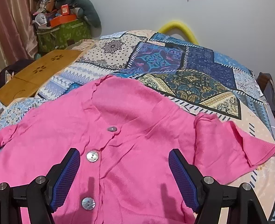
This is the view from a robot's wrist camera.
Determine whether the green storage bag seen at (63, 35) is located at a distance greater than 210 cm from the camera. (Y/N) N
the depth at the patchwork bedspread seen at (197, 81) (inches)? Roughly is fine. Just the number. 12
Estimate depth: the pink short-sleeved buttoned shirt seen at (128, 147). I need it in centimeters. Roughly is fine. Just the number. 19
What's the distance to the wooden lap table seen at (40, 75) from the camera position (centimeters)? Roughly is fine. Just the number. 55
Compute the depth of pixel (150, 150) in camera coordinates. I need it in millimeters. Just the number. 193
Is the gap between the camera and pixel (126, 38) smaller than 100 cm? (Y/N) Y
